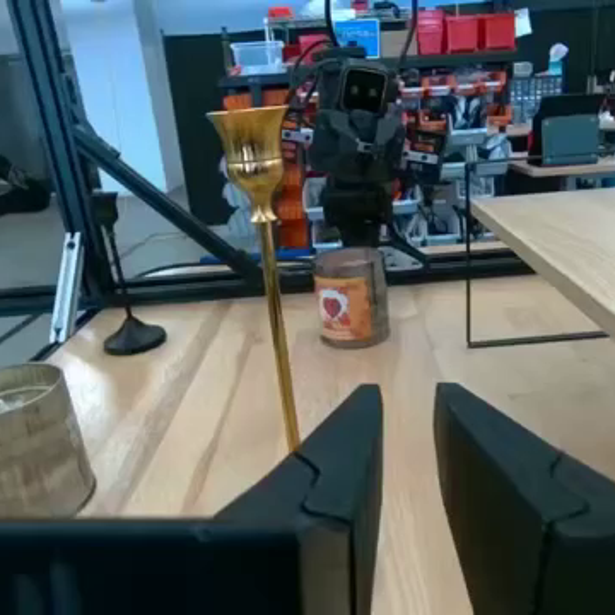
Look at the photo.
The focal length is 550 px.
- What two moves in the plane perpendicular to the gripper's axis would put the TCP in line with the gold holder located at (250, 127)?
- left 0.051 m, up 0.047 m
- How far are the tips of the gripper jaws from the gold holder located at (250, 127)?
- 0.148 m
